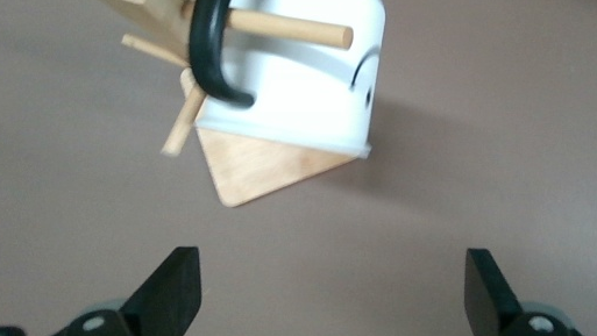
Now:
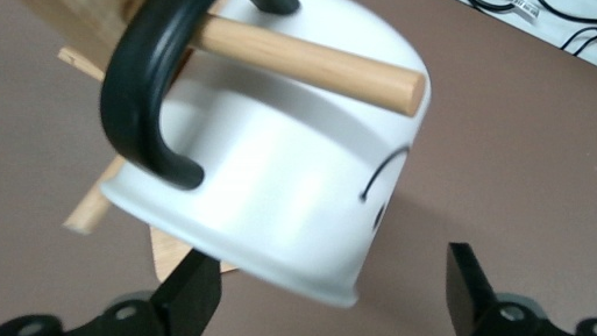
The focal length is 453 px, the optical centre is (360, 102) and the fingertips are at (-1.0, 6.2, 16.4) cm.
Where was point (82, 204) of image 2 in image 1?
[172, 132]
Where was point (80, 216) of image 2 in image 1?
[173, 141]
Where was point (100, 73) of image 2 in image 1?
[168, 52]
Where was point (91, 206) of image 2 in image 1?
[178, 132]
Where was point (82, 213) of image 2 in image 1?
[173, 138]
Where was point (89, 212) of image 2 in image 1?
[178, 136]
